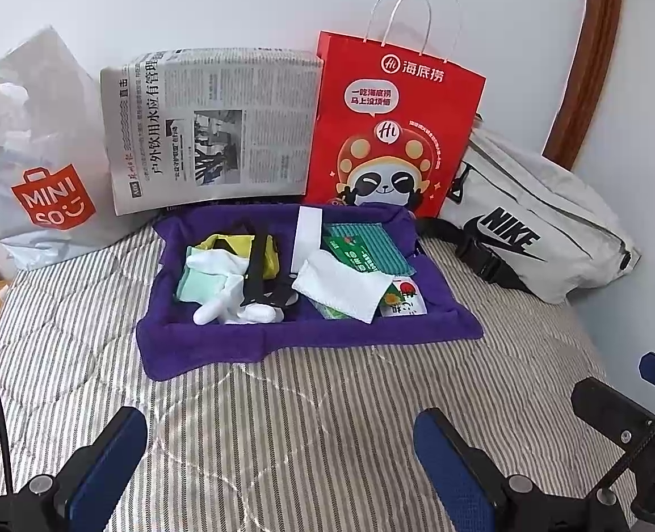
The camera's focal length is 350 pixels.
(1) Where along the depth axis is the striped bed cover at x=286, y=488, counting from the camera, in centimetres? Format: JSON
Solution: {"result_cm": 24.9}
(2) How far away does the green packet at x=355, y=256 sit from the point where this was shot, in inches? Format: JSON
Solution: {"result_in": 17.4}
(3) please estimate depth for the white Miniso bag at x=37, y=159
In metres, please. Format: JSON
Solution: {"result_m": 0.255}
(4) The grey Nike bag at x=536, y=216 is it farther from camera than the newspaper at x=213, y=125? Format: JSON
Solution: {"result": true}
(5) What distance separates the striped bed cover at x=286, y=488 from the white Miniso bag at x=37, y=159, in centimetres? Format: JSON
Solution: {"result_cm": 40.5}
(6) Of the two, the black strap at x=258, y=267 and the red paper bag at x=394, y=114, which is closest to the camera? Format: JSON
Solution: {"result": "black strap"}
